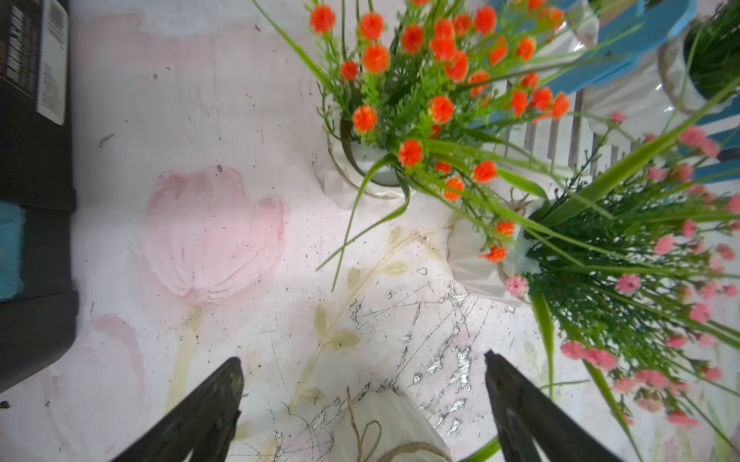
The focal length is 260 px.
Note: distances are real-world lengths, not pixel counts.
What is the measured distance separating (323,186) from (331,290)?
0.090 m

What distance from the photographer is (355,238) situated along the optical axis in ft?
0.791

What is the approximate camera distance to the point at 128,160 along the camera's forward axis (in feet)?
0.669

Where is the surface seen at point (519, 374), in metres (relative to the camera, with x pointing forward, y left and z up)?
(0.082, -0.049, -0.044)

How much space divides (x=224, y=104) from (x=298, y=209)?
0.105m

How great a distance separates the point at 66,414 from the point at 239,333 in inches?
4.72

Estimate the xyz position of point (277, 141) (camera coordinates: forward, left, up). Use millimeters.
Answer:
(234, 79, 70)

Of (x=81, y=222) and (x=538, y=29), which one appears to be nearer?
(x=538, y=29)

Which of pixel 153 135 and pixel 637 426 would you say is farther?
pixel 637 426

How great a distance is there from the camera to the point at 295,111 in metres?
0.240

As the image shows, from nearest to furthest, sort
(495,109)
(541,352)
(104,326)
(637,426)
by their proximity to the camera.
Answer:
(495,109), (104,326), (541,352), (637,426)

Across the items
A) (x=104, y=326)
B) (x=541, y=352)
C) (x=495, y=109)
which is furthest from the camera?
(x=541, y=352)

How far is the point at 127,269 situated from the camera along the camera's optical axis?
198mm

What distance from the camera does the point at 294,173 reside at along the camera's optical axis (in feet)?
0.772

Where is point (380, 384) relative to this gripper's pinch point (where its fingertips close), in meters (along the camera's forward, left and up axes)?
(0.144, -0.014, -0.087)

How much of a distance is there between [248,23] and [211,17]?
0.030 meters

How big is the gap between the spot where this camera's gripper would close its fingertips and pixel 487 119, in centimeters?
11.4

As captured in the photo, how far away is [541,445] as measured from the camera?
6.9 cm

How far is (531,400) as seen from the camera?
73 mm

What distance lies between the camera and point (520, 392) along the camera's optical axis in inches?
3.02

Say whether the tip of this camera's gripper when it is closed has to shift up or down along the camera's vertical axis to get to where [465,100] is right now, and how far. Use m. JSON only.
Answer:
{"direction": "up", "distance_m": 0.101}

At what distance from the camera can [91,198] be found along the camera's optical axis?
0.643ft

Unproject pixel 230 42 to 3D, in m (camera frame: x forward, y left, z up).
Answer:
(0.230, 0.120, 0.151)

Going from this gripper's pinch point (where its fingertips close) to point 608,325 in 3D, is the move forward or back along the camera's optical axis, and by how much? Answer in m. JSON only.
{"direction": "forward", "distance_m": 0.038}

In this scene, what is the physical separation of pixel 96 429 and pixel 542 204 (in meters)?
0.362

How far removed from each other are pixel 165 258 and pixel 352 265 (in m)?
0.151

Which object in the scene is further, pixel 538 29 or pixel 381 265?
pixel 381 265
